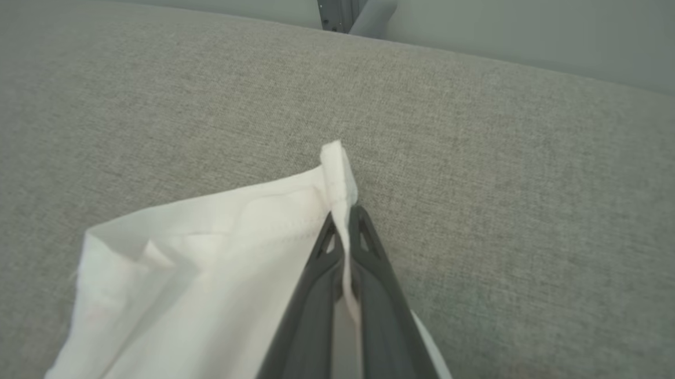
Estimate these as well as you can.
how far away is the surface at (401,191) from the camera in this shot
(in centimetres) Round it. 11 cm.
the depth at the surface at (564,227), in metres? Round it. 0.10 m.
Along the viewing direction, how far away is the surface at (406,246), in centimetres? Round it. 10 cm.
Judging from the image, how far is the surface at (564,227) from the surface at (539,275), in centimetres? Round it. 2 cm.
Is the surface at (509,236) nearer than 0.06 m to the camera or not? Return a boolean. False
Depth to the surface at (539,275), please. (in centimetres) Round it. 9 cm.
